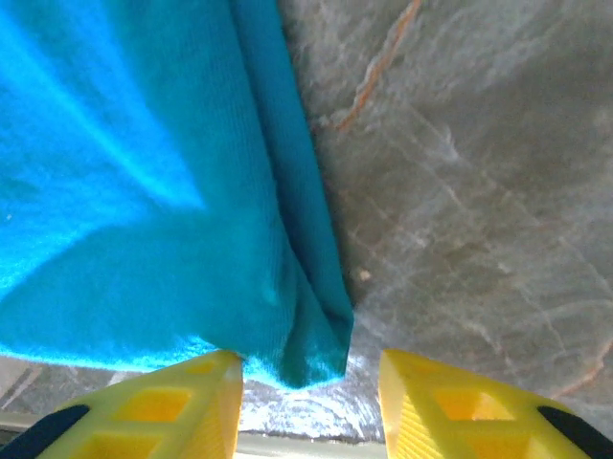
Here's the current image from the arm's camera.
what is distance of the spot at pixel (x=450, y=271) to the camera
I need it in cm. 7.9
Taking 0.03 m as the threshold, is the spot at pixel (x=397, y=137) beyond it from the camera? yes
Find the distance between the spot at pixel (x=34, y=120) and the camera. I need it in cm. 8.1
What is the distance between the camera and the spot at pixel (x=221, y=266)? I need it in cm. 8.5
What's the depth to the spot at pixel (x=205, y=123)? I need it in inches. 2.7
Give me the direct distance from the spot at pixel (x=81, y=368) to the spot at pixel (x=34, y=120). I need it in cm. 14.3
